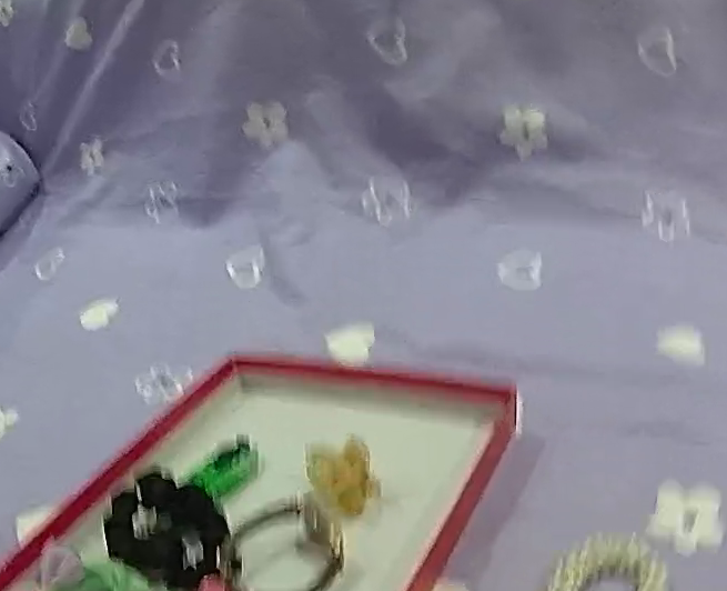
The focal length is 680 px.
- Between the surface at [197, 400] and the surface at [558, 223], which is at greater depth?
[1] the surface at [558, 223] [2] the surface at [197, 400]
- 1
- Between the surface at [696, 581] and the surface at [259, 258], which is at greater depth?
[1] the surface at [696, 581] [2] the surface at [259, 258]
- 2
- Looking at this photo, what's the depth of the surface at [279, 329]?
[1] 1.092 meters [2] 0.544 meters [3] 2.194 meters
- 2
